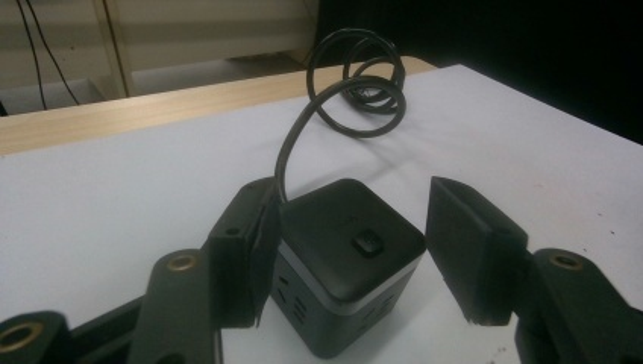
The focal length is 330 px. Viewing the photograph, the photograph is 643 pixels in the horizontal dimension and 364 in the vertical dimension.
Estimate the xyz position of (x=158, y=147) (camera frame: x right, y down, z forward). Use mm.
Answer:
(-133, -28, 268)

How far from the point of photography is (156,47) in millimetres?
1299

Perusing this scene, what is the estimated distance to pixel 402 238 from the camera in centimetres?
15.5

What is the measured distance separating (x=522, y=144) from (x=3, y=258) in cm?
45.0

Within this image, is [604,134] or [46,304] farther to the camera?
[604,134]

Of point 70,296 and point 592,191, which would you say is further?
point 592,191

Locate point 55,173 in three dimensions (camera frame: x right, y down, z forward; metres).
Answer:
(-0.187, -0.006, 0.230)

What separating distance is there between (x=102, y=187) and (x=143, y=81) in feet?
4.80

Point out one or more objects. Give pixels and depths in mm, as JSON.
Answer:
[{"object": "cube", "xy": [349, 257], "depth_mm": 142}]

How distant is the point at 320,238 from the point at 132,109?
294 millimetres

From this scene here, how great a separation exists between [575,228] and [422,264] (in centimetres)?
15.5

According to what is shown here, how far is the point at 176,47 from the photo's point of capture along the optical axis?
1.35 metres

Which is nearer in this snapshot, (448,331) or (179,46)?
(448,331)

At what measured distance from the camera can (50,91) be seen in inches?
47.51

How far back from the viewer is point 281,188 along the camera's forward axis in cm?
21.4

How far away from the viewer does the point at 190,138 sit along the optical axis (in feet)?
0.93

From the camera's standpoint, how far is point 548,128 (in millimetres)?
414

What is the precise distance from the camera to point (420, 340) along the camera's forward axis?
0.18 metres
